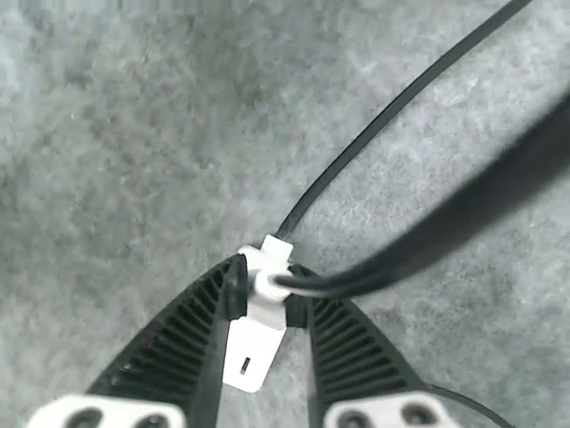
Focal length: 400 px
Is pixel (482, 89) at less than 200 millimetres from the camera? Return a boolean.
true
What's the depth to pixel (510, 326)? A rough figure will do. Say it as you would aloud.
one hundred fifty-nine millimetres
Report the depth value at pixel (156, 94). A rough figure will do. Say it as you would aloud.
one hundred thirty-six millimetres
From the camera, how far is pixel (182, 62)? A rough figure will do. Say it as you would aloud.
one hundred thirty-five millimetres
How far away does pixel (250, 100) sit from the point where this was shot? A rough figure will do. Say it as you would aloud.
one hundred thirty-eight millimetres
